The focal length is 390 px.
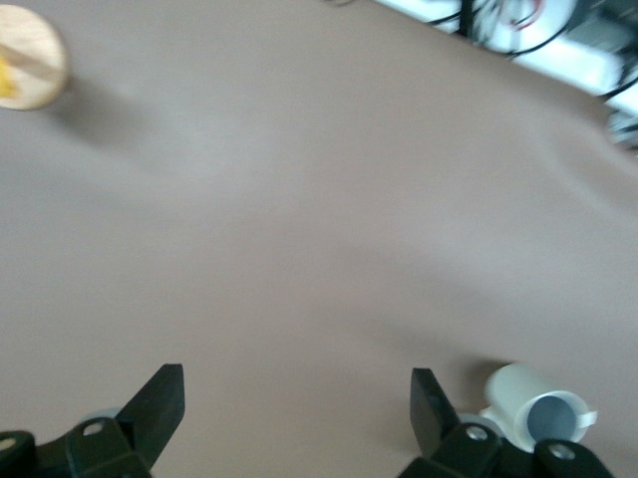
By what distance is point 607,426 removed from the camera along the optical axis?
23.34 inches

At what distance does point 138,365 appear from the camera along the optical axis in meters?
0.564

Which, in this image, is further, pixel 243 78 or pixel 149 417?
pixel 243 78

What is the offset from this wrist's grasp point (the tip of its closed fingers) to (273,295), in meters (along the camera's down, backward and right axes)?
(0.013, -0.393, -0.059)

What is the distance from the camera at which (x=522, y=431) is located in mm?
502

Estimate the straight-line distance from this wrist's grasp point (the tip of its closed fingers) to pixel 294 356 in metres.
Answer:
0.418

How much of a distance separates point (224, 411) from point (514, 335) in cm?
44.8

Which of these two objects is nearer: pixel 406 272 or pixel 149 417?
pixel 149 417

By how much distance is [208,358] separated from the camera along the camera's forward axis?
1.854 feet

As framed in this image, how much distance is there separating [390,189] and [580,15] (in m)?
0.329

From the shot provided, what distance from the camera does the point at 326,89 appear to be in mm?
529

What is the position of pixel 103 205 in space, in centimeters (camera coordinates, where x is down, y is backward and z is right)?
(-5.3, -53.8, -30.7)

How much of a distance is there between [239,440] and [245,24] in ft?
1.962

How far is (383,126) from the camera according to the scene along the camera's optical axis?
0.536 metres

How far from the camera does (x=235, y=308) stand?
21.98 inches

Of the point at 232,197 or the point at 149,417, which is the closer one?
the point at 149,417

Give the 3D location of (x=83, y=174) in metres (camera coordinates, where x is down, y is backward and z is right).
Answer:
(-0.095, -0.533, -0.332)

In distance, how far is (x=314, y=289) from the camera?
0.558 meters

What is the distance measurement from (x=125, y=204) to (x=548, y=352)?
2.153 feet

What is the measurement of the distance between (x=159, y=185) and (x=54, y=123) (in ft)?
0.539

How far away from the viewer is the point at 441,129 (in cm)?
53.8

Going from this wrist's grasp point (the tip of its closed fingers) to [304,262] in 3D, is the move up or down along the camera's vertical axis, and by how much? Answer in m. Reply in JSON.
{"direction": "up", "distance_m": 0.035}

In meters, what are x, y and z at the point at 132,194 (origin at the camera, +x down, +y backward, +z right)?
(-0.068, -0.538, -0.266)

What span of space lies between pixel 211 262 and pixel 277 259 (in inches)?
3.69

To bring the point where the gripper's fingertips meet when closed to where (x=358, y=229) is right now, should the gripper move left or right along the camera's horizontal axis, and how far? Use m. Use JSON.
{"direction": "right", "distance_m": 0.062}
